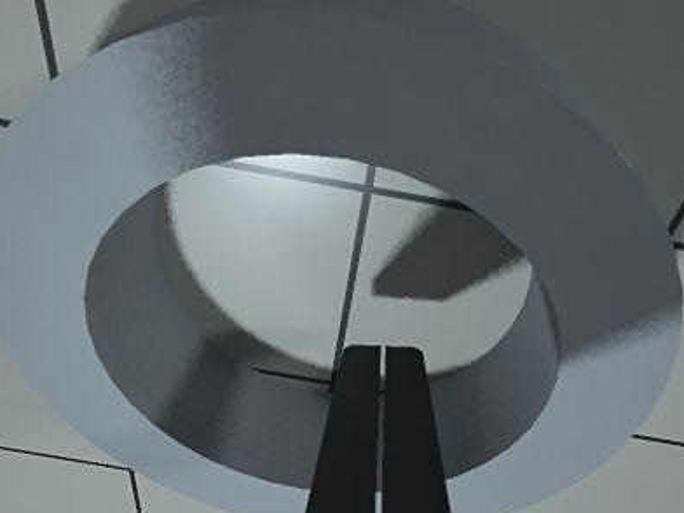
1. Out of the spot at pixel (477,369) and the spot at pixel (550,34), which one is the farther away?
The spot at pixel (477,369)
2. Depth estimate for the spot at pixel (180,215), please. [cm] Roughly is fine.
Approximately 10 cm
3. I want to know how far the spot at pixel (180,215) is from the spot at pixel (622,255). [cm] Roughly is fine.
Approximately 8 cm
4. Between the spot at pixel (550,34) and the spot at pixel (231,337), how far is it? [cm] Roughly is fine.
Approximately 9 cm
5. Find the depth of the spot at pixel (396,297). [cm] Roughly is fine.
Approximately 11 cm
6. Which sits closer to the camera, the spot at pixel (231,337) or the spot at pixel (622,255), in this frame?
The spot at pixel (622,255)
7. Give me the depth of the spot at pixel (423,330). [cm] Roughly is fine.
Approximately 11 cm
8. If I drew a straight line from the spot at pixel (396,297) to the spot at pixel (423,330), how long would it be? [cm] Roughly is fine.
Approximately 1 cm
